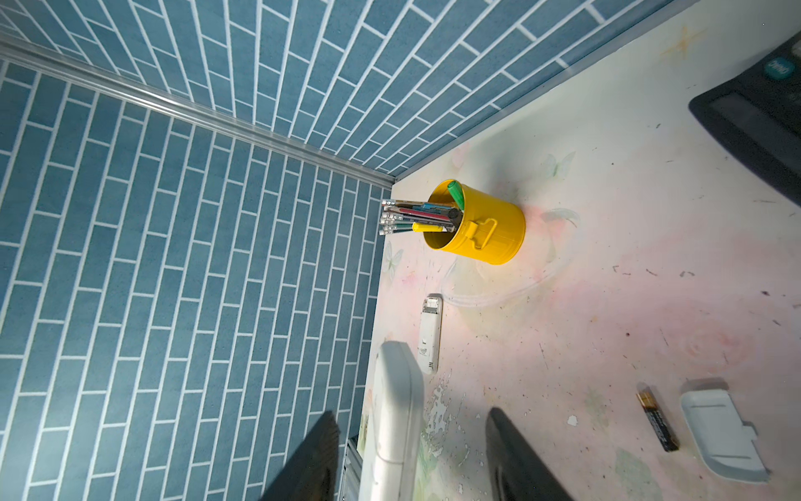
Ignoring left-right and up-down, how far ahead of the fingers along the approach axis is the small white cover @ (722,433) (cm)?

Something like 7.4 cm.

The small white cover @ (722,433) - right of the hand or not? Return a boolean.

true

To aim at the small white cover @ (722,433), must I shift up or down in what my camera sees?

Down in the wrist-cam view.

